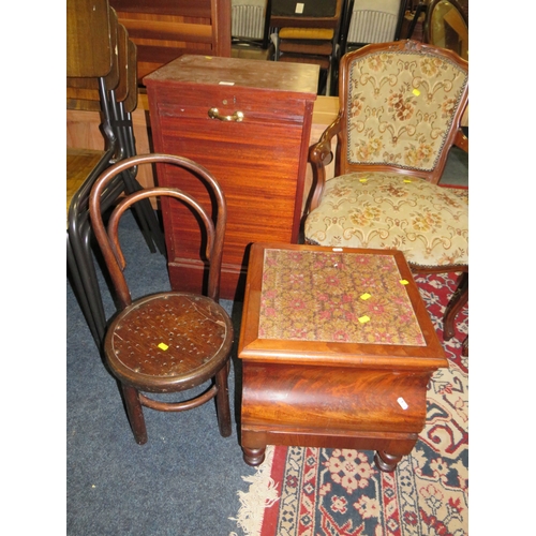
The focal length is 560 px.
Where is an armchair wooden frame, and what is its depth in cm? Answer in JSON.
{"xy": [346, 167], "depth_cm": 202.7}
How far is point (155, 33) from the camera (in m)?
2.42
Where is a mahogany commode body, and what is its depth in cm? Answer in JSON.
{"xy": [335, 351], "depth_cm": 135.1}
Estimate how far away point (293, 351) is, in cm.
134.3
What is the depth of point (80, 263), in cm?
160.8
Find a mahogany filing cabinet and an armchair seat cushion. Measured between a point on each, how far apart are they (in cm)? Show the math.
Mahogany filing cabinet: pixel (234, 151), depth ≈ 173.1 cm
Armchair seat cushion: pixel (392, 217), depth ≈ 174.7 cm
Difference in the image plane ≈ 53.7 cm
Depth difference = 174.7 - 173.1 = 1.6 cm
Straight-line distance = √(difference in the image plane² + depth difference²) = √(53.7² + 1.6²) = 53.7 cm
